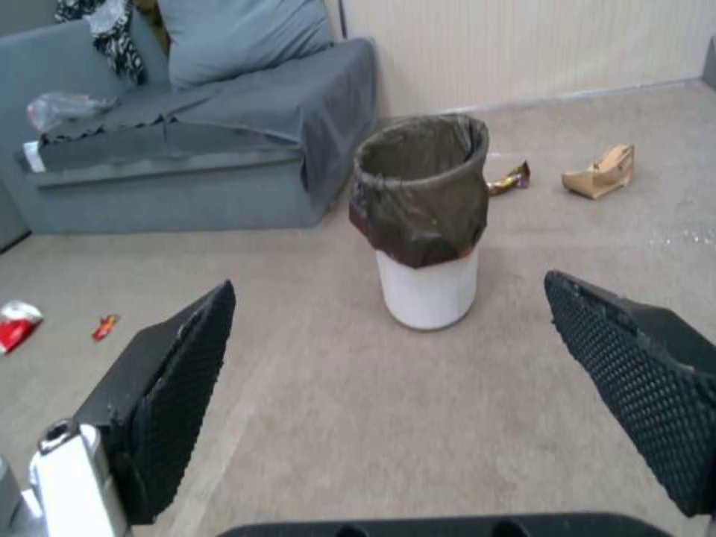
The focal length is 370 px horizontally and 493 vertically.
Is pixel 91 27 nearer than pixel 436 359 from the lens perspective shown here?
No

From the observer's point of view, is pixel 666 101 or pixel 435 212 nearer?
pixel 435 212

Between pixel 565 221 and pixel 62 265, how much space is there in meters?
1.535

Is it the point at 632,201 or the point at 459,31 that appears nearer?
the point at 632,201

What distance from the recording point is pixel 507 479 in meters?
0.480

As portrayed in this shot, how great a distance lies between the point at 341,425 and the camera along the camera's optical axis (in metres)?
0.586

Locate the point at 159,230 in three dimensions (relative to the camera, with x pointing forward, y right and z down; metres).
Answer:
(1.280, -0.693, -0.116)

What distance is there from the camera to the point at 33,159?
1.254m

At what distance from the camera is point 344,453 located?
55.1cm

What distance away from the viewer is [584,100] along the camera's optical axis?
141.3 centimetres

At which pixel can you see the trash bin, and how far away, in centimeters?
[421,202], 57.2 centimeters

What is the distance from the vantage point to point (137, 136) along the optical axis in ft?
3.559

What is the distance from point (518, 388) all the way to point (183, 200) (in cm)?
107.8

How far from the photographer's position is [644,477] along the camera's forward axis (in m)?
0.457

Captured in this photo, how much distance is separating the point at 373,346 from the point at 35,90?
1570 mm

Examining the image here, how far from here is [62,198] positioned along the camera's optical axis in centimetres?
133.8

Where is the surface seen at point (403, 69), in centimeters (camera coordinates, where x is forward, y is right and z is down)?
(158.0, 20.3, -66.6)

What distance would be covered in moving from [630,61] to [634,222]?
852 mm
